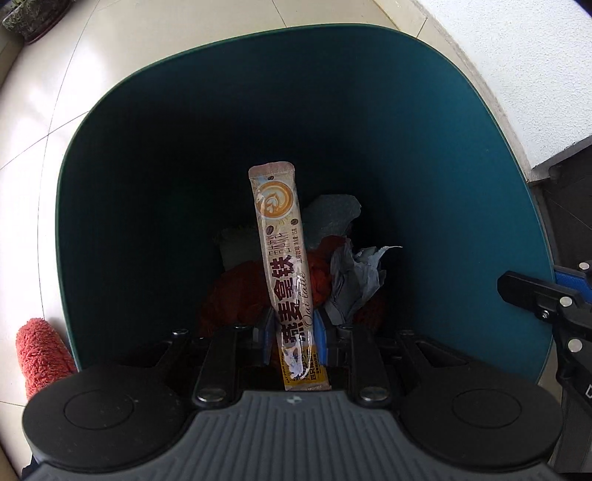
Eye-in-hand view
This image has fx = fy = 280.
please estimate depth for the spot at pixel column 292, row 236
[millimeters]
143 millimeters.
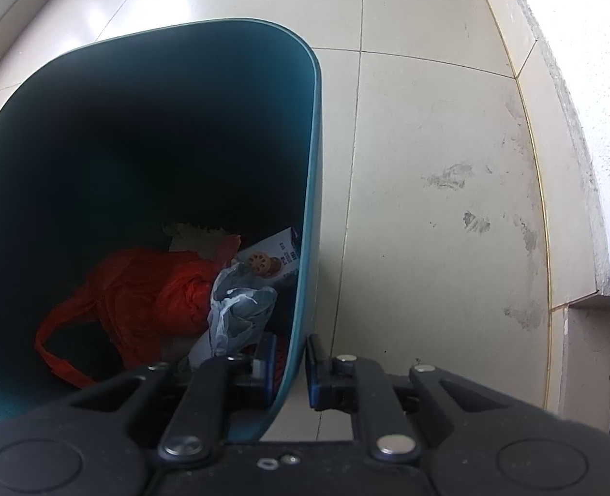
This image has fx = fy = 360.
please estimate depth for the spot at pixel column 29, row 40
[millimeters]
680 millimeters.
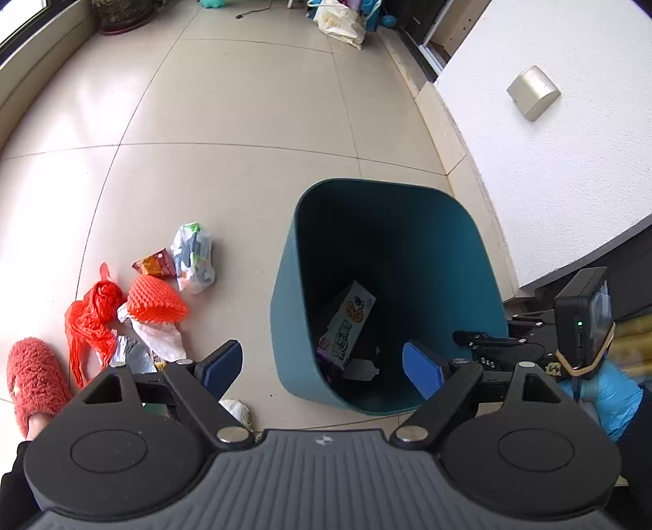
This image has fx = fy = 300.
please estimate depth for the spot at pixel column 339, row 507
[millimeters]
39 millimeters.
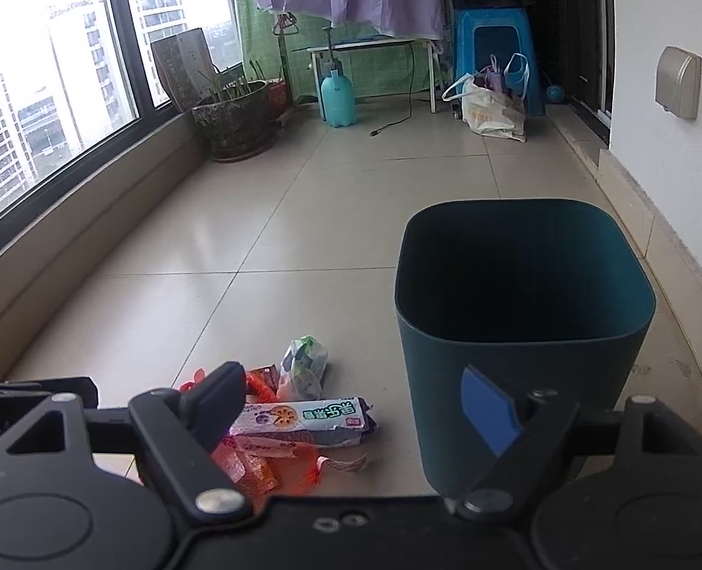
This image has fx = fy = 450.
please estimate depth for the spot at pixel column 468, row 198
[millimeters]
1091 millimeters.
